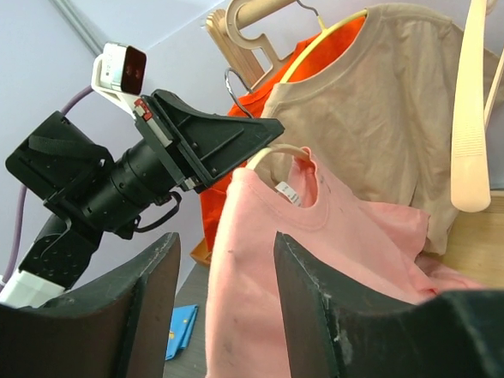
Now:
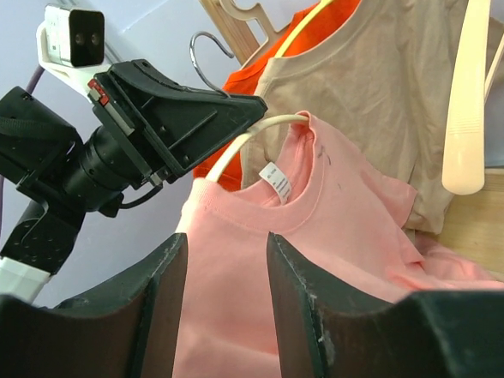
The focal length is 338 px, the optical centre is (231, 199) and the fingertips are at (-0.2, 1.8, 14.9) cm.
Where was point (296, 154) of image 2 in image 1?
[300, 182]
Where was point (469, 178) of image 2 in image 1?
[475, 194]
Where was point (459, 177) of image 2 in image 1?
[465, 193]
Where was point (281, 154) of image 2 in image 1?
[289, 178]
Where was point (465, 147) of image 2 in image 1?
[470, 162]
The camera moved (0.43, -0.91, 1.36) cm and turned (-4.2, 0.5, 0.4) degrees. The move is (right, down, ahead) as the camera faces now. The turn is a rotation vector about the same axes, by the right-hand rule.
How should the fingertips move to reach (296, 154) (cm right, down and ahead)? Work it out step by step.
Match in image 1: (300, 182)
Lens distortion: small
With the camera's turn undone = (300, 182) rotated by (4.2, -0.5, -0.4) degrees = (297, 157)
Shift in y = 157 - 154 = 3 px, too small to triangulate
Estimated depth ~ 30.9 cm
Right of the camera = (x - centre x) * depth / focal length = (296 - 231) * 30.9 / 338 = 5.9 cm
Down from the camera = (y - centre y) * depth / focal length = (154 - 199) * 30.9 / 338 = -4.1 cm
From the fingertips = (right, down, depth) - fingertips = (5.9, -4.1, 30.9) - (-0.2, 1.8, 14.9) = (6.1, -5.9, 16.0) cm
Would the fingertips close on that exact spot? no
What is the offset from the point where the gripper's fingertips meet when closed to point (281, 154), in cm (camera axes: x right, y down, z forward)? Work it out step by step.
Match in image 1: (289, 178)
Lens distortion: small
With the camera's turn undone = (289, 178) rotated by (4.2, -0.5, -0.4) degrees = (286, 153)
Shift in x = 286 - 281 = 5 px, too small to triangulate
Estimated depth ~ 30.8 cm
Right of the camera = (x - centre x) * depth / focal length = (281 - 231) * 30.8 / 338 = 4.6 cm
Down from the camera = (y - centre y) * depth / focal length = (154 - 199) * 30.8 / 338 = -4.1 cm
From the fingertips = (right, down, depth) - fingertips = (4.6, -4.1, 30.8) - (-0.2, 1.8, 14.9) = (4.8, -5.9, 15.9) cm
Would the fingertips close on that exact spot? no
